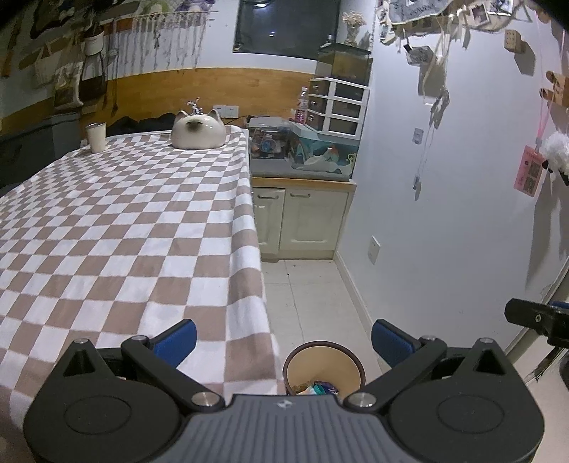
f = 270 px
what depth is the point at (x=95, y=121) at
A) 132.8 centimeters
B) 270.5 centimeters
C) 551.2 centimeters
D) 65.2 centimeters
A

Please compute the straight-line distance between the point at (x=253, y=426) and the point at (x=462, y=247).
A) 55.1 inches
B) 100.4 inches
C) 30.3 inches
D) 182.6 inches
C

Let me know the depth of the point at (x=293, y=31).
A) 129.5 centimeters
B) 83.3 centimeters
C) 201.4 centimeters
A

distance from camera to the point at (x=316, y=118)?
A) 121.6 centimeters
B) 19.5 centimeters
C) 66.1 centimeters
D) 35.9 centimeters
A

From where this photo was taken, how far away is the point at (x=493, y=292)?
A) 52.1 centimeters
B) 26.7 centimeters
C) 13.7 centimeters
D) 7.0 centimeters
A

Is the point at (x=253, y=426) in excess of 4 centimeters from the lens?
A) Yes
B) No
A

